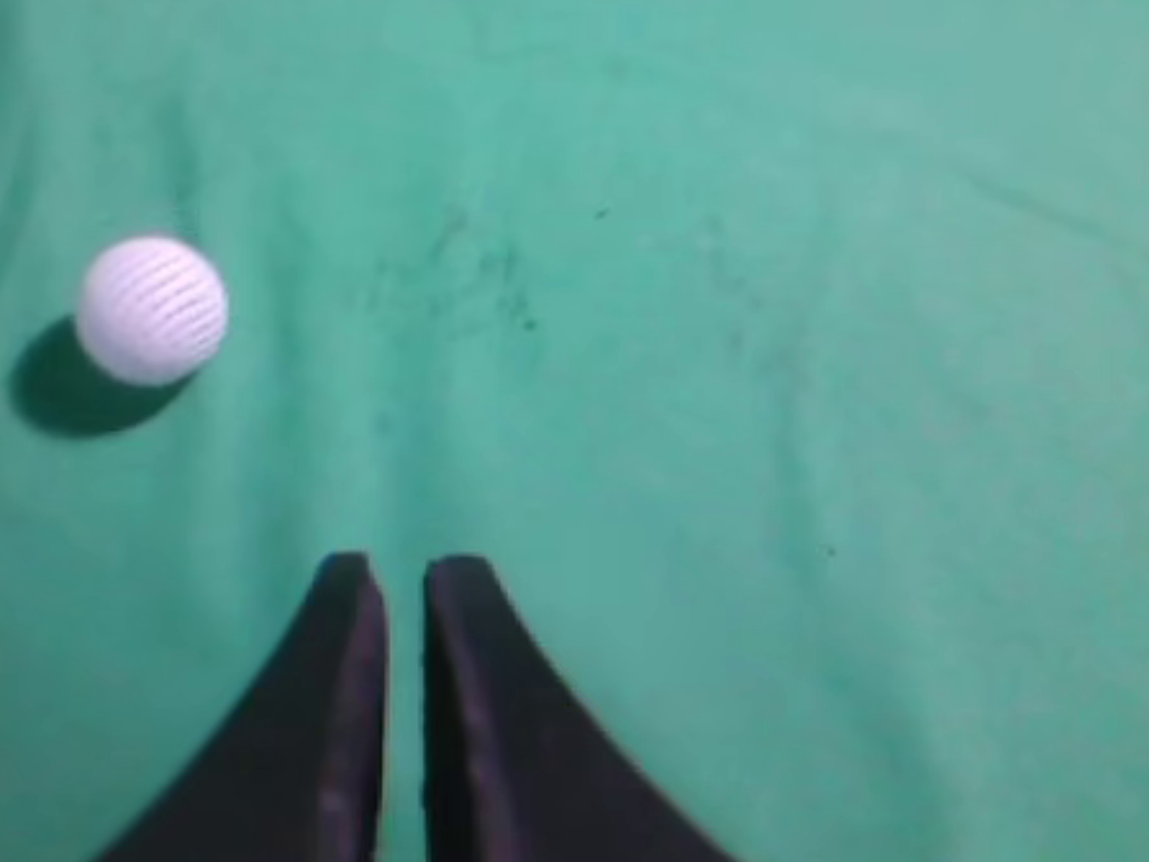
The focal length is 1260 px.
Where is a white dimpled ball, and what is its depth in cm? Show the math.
Location: (150, 319)
Edges: (151, 237), (151, 386)
Size in pixels = 386 - 237 = 149 px
Real size ≈ 3.9 cm
Depth = focal length * real size / size in pixels = 1260 * 3.9 / 149 = 33.0 cm
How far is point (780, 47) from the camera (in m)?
0.403
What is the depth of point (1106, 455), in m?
0.336
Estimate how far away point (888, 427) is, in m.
0.341
